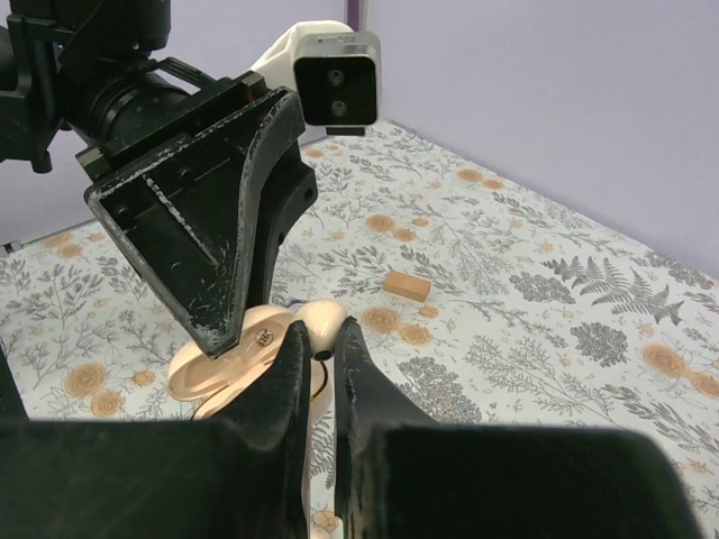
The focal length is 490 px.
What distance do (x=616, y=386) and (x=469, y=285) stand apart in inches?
7.14

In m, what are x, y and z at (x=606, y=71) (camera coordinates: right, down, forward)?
(0.300, -0.242, 0.614)

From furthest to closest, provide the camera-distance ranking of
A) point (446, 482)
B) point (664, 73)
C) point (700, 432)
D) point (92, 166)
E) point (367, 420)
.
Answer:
point (664, 73) → point (700, 432) → point (92, 166) → point (367, 420) → point (446, 482)

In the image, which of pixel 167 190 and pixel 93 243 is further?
pixel 93 243

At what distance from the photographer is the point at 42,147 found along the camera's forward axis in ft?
0.790

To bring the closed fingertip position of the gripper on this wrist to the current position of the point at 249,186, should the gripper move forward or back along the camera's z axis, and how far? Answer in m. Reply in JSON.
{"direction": "forward", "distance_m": 0.045}

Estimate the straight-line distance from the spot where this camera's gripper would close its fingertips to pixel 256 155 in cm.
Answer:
8.9

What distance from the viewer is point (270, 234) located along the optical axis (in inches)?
8.81

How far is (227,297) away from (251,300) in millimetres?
31

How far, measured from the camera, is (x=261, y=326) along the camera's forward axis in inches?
6.86

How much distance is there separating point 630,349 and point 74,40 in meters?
0.545

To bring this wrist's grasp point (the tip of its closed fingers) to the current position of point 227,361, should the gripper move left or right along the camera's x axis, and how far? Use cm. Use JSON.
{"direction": "left", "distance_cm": 3.6}

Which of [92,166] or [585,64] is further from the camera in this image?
[585,64]

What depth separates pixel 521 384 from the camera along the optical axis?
18.73 inches

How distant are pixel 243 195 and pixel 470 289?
42.8cm

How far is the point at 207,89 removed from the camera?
213mm

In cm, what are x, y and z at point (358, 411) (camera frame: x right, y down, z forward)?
(0.0, 2.4, 8.1)

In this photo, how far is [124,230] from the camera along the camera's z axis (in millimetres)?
186

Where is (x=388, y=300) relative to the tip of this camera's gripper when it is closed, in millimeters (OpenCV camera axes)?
(43, 15, 407)

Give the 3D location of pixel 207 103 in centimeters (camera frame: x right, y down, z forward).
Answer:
(-6.7, -7.2, 20.9)

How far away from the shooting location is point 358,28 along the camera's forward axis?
87.4 cm

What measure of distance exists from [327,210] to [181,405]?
0.351 m

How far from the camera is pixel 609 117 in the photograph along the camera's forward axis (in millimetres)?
633

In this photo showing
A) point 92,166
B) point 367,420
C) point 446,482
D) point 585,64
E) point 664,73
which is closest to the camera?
point 446,482

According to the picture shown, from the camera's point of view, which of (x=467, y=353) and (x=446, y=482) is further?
(x=467, y=353)

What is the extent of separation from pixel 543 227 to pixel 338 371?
63.7 centimetres

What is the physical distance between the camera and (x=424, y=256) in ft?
2.031
